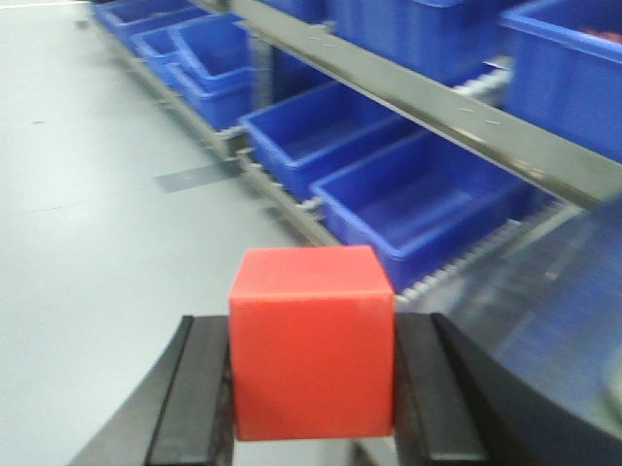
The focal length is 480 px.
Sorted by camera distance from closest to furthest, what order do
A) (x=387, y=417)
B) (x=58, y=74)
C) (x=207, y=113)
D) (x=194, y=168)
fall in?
(x=387, y=417)
(x=207, y=113)
(x=194, y=168)
(x=58, y=74)

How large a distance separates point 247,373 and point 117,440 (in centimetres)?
3.2

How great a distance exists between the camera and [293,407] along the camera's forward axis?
4.29 inches

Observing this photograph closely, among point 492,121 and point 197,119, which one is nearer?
point 492,121

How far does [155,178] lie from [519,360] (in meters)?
1.783

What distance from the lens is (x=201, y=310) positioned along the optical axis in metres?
1.410

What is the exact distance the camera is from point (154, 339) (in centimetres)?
131.2

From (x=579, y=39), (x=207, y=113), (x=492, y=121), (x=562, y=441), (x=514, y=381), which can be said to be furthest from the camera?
(x=207, y=113)

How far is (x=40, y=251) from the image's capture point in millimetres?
1572

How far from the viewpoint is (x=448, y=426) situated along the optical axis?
8.4 centimetres

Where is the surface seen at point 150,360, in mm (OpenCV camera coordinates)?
(-418, 378, 1265)

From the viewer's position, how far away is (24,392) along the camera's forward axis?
116.5 cm

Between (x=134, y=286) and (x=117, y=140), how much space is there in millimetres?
986

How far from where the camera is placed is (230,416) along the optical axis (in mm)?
102

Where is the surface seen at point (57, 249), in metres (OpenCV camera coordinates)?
(-0.822, 0.109, 1.581)

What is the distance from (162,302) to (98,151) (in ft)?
3.277

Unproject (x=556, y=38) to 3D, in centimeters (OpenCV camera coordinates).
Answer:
(32.7, -23.7, 64.5)

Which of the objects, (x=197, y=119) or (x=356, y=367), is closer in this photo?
(x=356, y=367)

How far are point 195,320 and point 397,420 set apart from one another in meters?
0.050

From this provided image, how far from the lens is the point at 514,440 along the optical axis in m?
0.069

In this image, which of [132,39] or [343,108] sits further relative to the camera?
[132,39]

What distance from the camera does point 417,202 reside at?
1429 mm

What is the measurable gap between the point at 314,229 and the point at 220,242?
43.2cm
